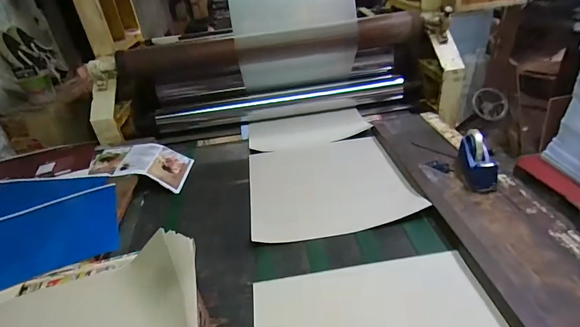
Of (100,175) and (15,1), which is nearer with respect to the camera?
(100,175)

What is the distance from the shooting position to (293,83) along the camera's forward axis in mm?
1445

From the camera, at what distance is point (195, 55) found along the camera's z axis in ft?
4.27

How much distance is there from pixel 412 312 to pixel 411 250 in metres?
0.15

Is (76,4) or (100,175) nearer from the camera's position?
(100,175)

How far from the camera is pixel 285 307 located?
0.75 meters

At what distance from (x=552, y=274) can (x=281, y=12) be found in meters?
1.09

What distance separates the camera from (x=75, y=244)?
0.98 meters

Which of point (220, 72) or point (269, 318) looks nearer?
point (269, 318)

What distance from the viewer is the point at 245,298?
28.69 inches

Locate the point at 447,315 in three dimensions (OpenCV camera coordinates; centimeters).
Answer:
(28.1, 27.1, 62.1)

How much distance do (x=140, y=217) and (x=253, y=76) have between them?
0.68m

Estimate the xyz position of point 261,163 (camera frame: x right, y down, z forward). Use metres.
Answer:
(-0.096, 0.001, 1.159)

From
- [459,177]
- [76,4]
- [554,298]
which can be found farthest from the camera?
[76,4]

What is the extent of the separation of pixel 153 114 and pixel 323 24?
2.443ft

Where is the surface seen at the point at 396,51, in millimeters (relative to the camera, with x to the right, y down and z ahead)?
(450, -474, 1478)

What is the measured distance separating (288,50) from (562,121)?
183.8 cm

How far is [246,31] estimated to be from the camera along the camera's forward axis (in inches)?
49.24

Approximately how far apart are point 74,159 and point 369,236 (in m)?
1.02

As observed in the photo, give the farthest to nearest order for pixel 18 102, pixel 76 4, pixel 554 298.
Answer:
pixel 18 102, pixel 76 4, pixel 554 298

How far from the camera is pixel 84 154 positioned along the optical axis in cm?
124.6

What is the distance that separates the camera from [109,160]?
3.680 feet

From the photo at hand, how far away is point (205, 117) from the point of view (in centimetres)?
145.8
